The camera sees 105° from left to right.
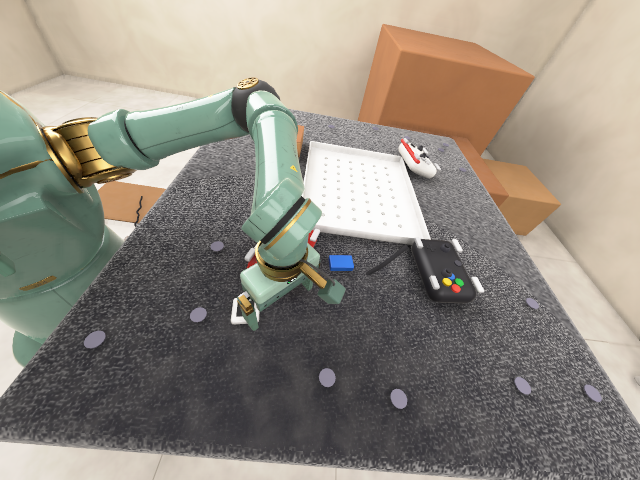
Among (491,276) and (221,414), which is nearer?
(221,414)

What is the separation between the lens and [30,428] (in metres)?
0.326

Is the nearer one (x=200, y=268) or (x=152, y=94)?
(x=200, y=268)

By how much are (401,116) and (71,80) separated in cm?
335.8

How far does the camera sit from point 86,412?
0.341 metres

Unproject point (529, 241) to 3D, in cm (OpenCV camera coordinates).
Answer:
(162.4, 1.2, 190.4)

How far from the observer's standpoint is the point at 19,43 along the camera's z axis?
2211 millimetres

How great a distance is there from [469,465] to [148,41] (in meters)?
3.549

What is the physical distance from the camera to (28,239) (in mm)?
463

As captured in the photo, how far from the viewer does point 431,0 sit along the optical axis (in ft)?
6.720

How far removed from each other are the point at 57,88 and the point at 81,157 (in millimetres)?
3213

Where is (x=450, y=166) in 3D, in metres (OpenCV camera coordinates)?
(0.523, -0.294, 0.984)

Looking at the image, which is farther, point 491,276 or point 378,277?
point 491,276

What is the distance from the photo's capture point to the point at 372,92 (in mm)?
2085

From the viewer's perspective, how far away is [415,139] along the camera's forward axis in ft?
3.629

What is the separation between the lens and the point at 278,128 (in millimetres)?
347

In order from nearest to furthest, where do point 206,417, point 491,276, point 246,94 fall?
point 206,417, point 246,94, point 491,276

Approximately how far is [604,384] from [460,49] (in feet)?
7.016

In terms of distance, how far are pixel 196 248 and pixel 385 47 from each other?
209.3 cm

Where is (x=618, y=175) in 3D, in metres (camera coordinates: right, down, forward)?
(2.004, -0.433, 1.650)

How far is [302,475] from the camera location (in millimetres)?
854

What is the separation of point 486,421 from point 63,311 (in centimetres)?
101.5

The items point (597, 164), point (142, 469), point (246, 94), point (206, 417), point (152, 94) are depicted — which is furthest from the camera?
point (152, 94)
